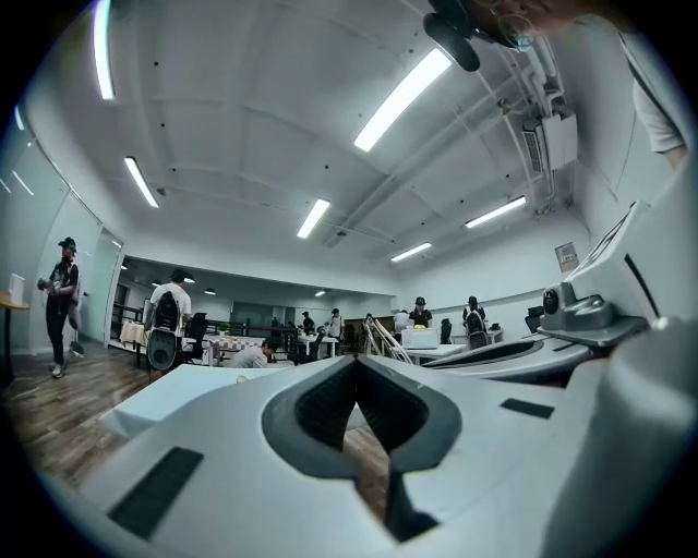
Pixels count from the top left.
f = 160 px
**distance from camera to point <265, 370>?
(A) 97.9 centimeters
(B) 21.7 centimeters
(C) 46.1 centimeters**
A

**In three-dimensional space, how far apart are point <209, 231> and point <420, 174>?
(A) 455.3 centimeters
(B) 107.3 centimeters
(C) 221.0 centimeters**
A

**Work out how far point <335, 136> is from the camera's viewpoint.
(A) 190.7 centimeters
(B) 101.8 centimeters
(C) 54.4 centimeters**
A

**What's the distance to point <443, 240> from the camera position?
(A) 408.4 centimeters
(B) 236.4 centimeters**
A

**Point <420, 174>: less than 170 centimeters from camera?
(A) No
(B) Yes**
A

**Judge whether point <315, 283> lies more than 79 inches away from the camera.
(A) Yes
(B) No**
A

